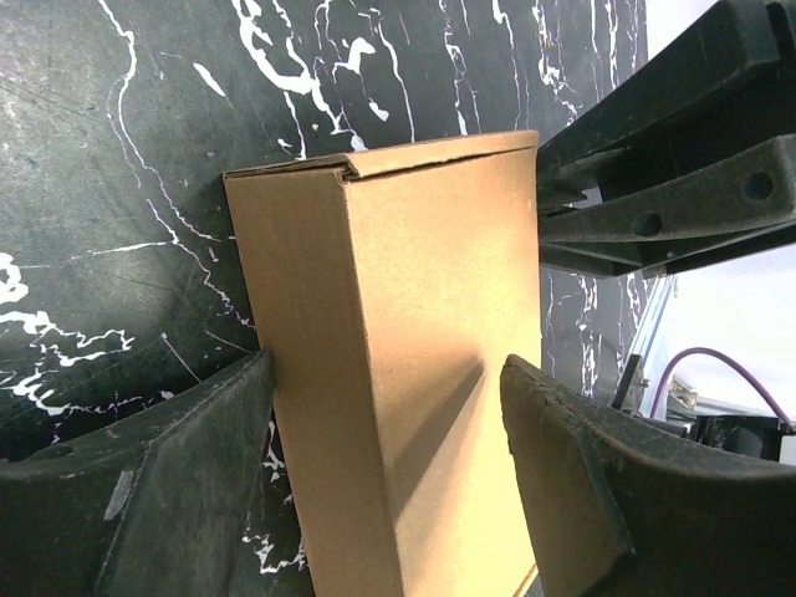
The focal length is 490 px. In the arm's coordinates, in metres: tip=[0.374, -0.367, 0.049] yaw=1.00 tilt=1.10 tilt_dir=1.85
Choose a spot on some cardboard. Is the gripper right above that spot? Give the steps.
Cardboard: pixel (391, 260)
Spot straight below the gripper: (383, 363)
Gap right in the picture ≈ -0.023 m
Gap up in the picture ≈ 0.033 m
Picture right, in the arm's axes = (cos(yaw), sin(yaw)) = (cos(1.00), sin(1.00)) = (0.540, 0.841)
Picture up, in the arm's axes = (-sin(yaw), cos(yaw)) = (-0.841, 0.540)
Move = gap right × picture right + gap up × picture up = -0.023 × (0.540, 0.841) + 0.033 × (-0.841, 0.540) = (-0.040, -0.002) m
Goal = tip + move = (0.374, -0.367) + (-0.040, -0.002) = (0.334, -0.369) m
Distance to move = √((-0.040)² + (-0.002)²) = 0.040 m
Lined up (within 0.02 m)? 0.040 ≥ 0.02, so no
